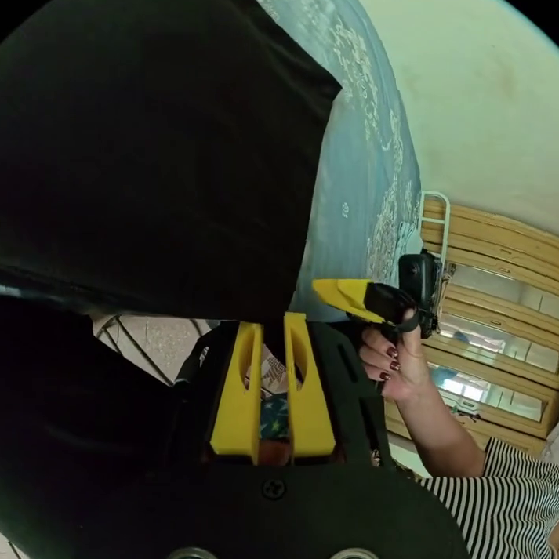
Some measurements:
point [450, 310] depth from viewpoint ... 1411 mm
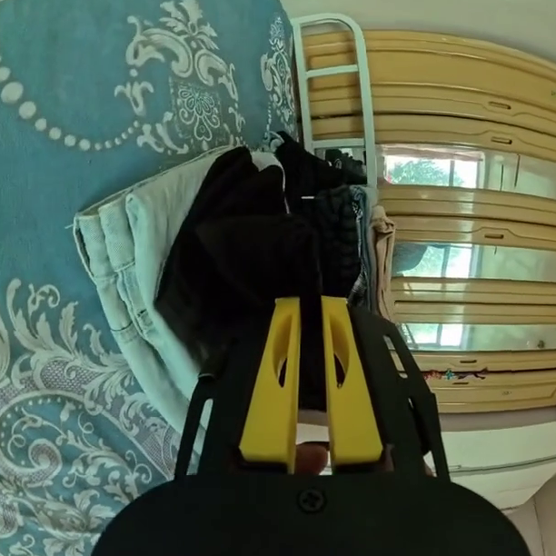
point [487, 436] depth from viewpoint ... 1077 mm
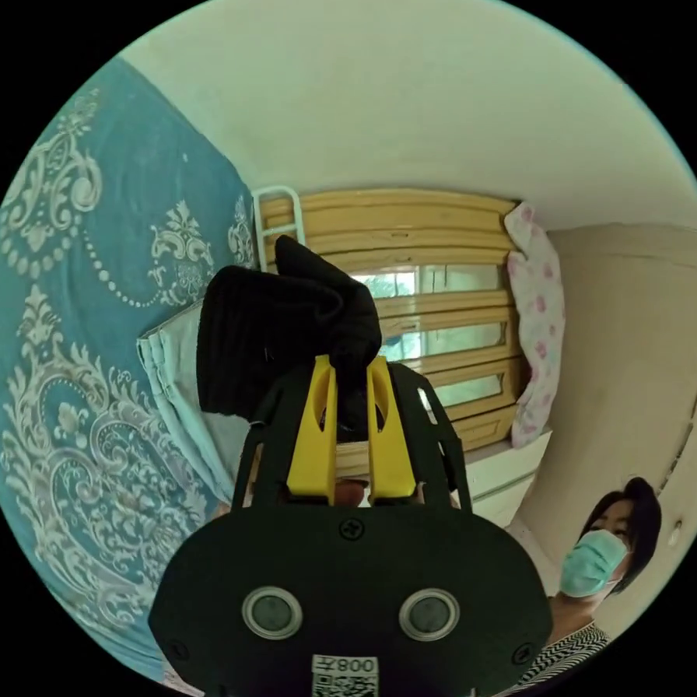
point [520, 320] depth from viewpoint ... 1167 mm
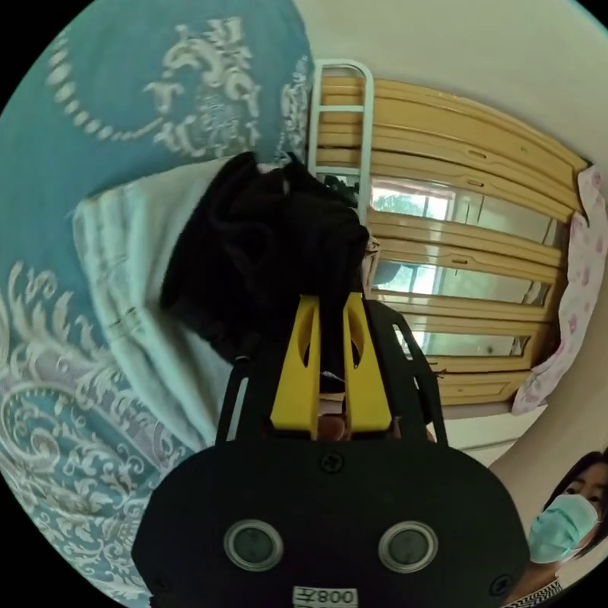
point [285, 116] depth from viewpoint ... 473 mm
